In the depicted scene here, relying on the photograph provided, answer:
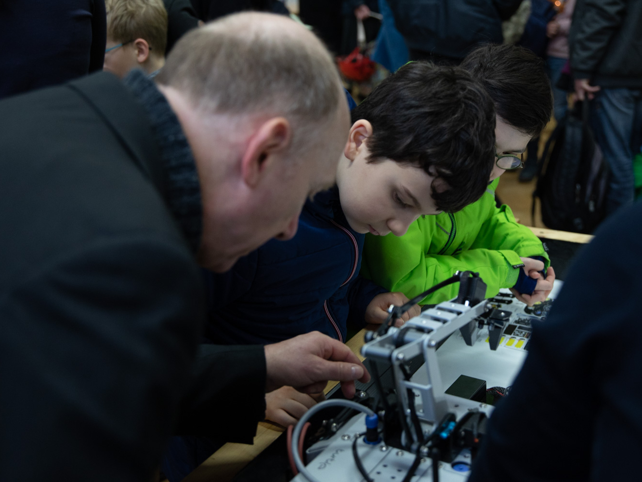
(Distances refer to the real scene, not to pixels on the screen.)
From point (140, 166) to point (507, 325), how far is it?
3.61 ft

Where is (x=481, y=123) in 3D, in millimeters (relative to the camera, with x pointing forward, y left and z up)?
(1263, -326, 239)

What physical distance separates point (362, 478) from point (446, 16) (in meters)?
2.62

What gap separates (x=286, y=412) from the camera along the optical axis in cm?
113

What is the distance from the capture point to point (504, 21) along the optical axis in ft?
11.7

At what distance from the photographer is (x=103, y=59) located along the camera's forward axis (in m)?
1.86

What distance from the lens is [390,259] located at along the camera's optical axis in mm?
1568

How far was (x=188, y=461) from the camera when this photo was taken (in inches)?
52.1

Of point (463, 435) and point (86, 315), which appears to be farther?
point (463, 435)

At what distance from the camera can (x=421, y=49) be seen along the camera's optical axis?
3.21 meters

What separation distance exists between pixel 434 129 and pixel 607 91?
2.50 metres

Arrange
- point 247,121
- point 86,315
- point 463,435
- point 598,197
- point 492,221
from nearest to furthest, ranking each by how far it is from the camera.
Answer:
1. point 86,315
2. point 247,121
3. point 463,435
4. point 492,221
5. point 598,197

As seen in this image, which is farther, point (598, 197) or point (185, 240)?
point (598, 197)

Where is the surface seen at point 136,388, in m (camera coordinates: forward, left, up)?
(0.50, 0.15, -0.12)

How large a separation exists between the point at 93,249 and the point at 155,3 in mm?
2227

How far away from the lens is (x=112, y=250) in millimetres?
490

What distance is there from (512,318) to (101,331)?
1.22 metres

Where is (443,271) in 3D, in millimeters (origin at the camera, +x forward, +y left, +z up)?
(1625, -319, -79)

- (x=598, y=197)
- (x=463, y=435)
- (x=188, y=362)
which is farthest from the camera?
(x=598, y=197)

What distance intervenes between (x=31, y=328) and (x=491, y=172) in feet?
3.97

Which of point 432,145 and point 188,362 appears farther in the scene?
point 432,145

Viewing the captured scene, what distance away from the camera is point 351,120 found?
1.40m

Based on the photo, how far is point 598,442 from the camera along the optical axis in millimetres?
579
